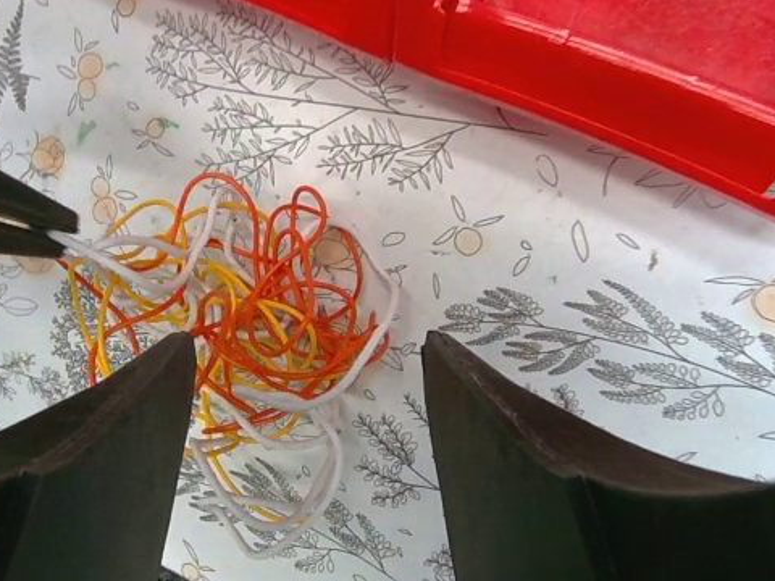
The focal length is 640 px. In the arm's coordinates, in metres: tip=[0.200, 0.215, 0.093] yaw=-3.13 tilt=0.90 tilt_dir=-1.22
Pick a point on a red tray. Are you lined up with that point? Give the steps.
Red tray: at (645, 8)
Where the gripper would land if lowered straight down: (397, 312)
Gap right in the image ≈ 0.076 m
Gap up in the image ≈ 0.094 m
Image right, in the arm's axes = (cos(yaw), sin(yaw)) = (cos(-3.13), sin(-3.13)) = (-1.000, -0.012)
Image up, in the arm's axes = (-sin(yaw), cos(yaw)) = (0.012, -1.000)
Move = gap right · image right + gap up · image up = 0.076 · (-1.000, -0.012) + 0.094 · (0.012, -1.000) = (-0.075, -0.095) m
New position = tip + move = (0.200, 0.215) + (-0.075, -0.095) = (0.125, 0.120) m
Distance to move = √((-0.075)² + (-0.095)²) = 0.121 m
Lined up (within 0.02 m)? 0.121 ≥ 0.02, so no
